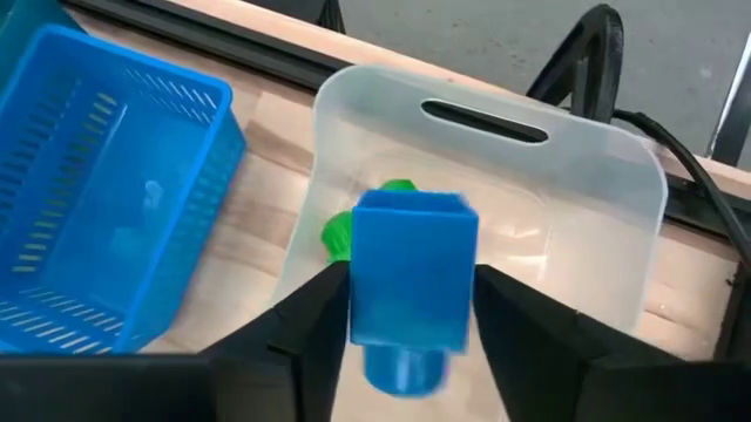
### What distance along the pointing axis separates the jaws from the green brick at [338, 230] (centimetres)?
8.6 centimetres

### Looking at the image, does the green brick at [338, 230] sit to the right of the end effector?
no

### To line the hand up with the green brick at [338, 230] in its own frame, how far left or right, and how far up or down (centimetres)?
3.0 centimetres left, 2.2 centimetres down

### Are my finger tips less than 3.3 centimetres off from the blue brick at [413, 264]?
yes

